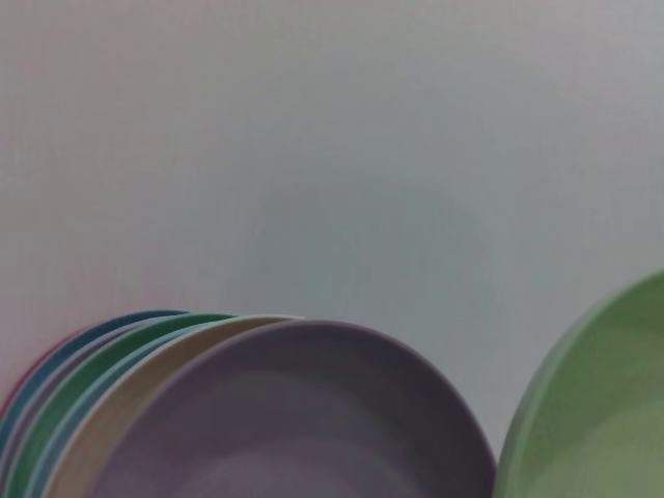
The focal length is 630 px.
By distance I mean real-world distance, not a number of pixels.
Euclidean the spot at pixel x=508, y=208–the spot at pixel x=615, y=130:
5.4 inches.
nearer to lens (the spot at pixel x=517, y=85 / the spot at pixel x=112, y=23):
The spot at pixel x=112, y=23.
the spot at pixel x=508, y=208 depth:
20.6 inches.
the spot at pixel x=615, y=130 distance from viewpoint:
22.4 inches.
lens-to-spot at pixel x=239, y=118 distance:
17.8 inches.
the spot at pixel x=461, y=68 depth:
20.4 inches.
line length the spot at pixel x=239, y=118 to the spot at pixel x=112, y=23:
4.0 inches.
